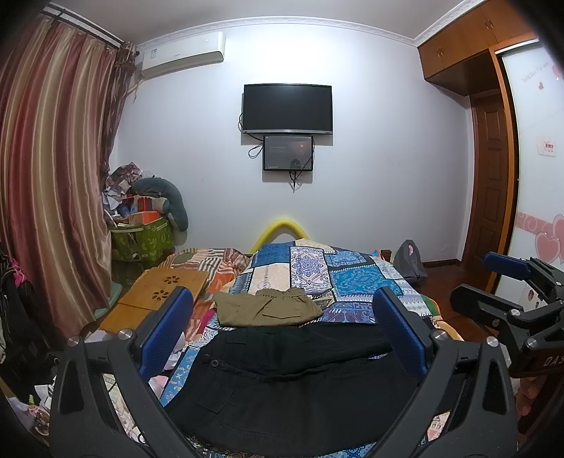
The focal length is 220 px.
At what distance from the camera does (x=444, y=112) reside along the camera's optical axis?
5.211 ft

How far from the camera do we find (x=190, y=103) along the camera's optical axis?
1.599 m

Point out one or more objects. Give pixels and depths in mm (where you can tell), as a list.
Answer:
- TV [287,107]: 1571 mm
- wooden door [490,197]
- striped curtain [53,197]
- grey backpack [408,260]: 1714 mm
- bamboo lap tray [161,292]: 800 mm
- patchwork quilt [338,278]: 889 mm

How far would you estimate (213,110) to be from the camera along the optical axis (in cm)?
162.3

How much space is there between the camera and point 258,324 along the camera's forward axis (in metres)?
0.604

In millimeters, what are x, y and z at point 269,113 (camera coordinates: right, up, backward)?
(-111, 922, -1580)

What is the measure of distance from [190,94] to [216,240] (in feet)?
4.571

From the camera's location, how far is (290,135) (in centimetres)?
162.2

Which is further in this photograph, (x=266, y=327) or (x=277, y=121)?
(x=277, y=121)

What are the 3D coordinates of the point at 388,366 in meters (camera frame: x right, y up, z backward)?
(0.222, -0.292, -0.344)

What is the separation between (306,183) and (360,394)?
5.440 feet

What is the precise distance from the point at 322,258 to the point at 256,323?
53.7cm

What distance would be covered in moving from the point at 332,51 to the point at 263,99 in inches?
33.06

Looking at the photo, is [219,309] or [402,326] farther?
[219,309]

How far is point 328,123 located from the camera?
1.602m

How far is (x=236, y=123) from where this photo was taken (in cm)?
166.0

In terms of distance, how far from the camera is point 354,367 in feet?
1.184

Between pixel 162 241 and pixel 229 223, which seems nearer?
pixel 162 241
